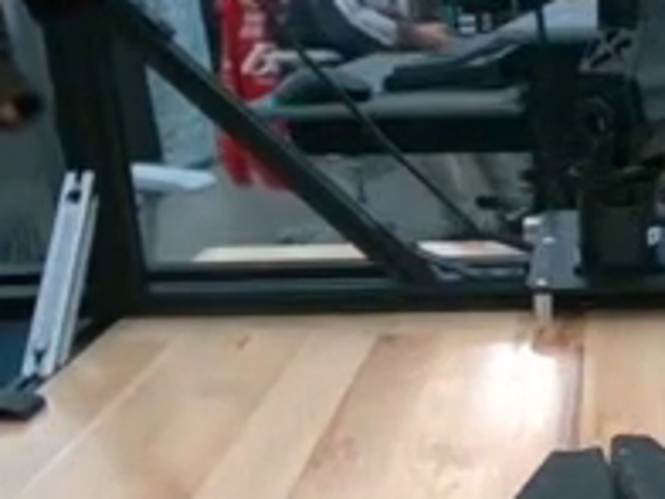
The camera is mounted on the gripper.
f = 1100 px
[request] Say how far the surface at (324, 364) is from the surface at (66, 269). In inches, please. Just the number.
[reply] 7.5
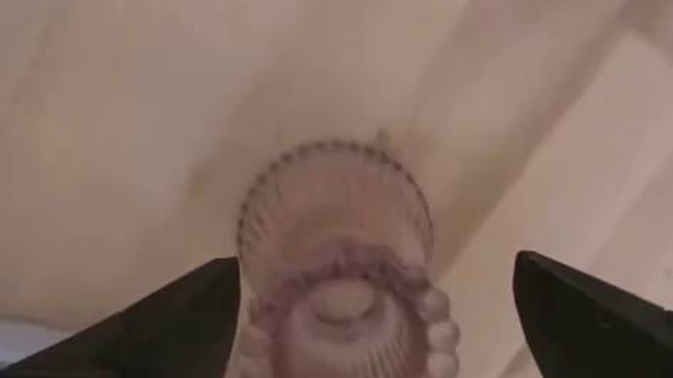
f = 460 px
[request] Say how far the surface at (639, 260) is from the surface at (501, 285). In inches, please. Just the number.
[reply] 2.1
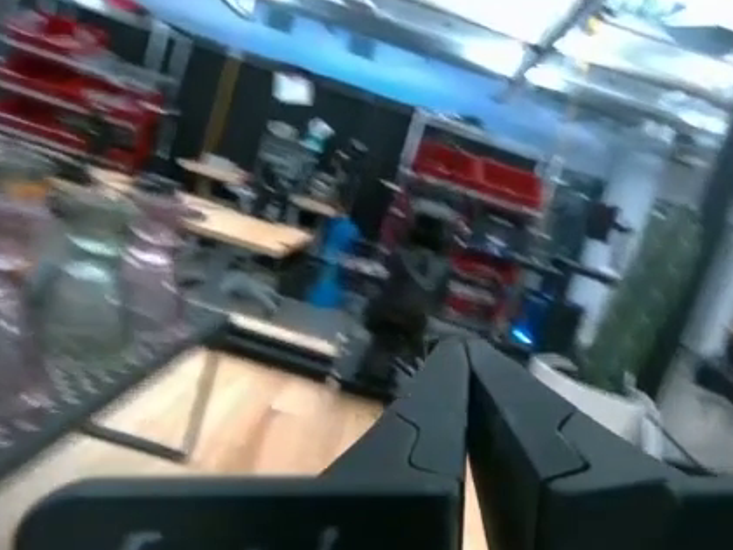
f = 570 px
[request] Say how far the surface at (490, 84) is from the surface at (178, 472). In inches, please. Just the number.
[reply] 179.0
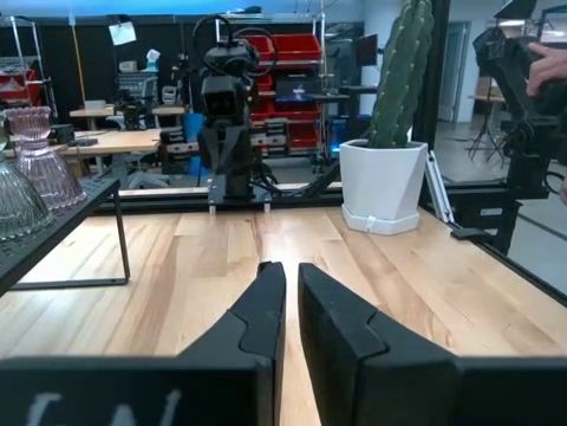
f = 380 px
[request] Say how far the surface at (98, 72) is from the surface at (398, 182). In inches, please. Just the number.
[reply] 180.6
